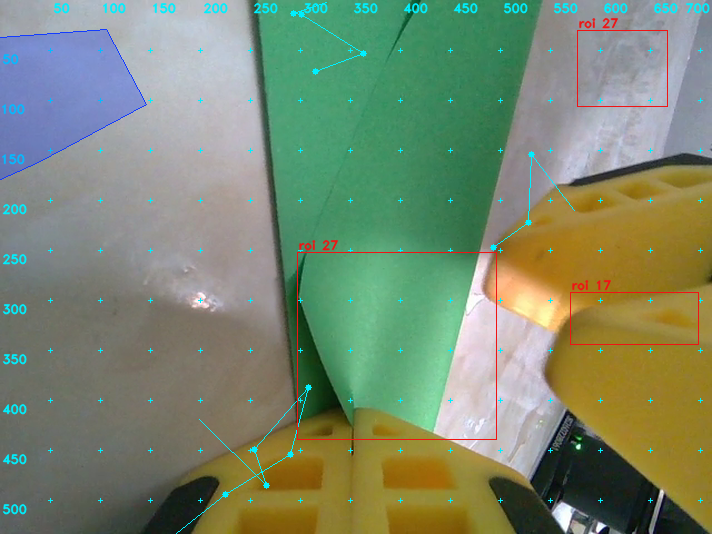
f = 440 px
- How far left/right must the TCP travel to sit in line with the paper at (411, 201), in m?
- Right: 0.012 metres
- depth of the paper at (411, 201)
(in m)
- 0.089 metres
